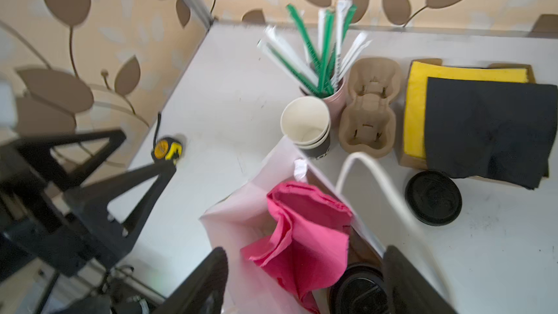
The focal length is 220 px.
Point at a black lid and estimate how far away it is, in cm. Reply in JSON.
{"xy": [433, 194], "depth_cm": 38.1}
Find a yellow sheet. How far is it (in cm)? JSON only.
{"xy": [422, 70], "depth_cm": 45.8}
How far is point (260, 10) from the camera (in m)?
0.714
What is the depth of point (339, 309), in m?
0.268
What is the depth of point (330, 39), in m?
0.377
